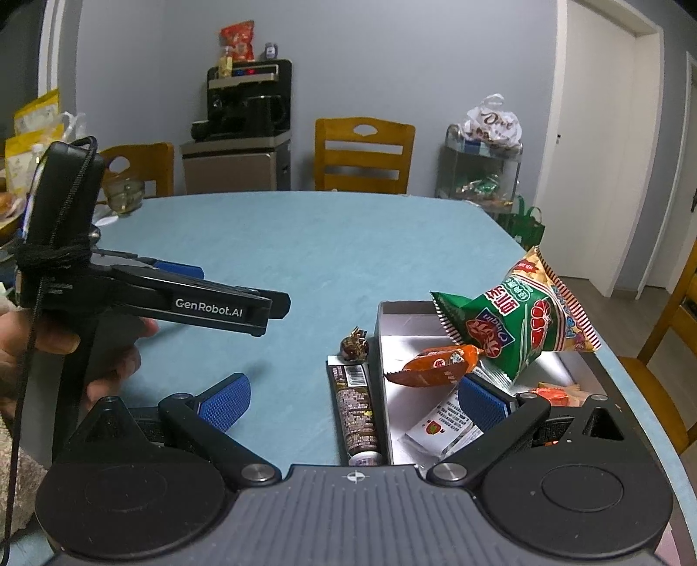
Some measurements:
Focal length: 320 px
<question>What's the distance from my viewpoint to the point at (446, 255)? Give it in m. Format: JSON</question>
<answer>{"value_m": 0.46}</answer>
<question>So which is further, the point at (606, 243) or the point at (457, 175)? Format: JSON</question>
<answer>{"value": "point at (606, 243)"}</answer>
<question>Are the camera and the point at (359, 162) separated by more than 3 m? Format: JSON</question>
<answer>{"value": false}</answer>
<question>How far is the point at (204, 192) from where the picture was taken? Give it in m. Format: JSON</question>
<answer>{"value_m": 1.18}</answer>
<question>How far away from the viewer does the point at (278, 174) sit? Give it in m. Format: JSON</question>
<answer>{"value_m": 1.24}</answer>
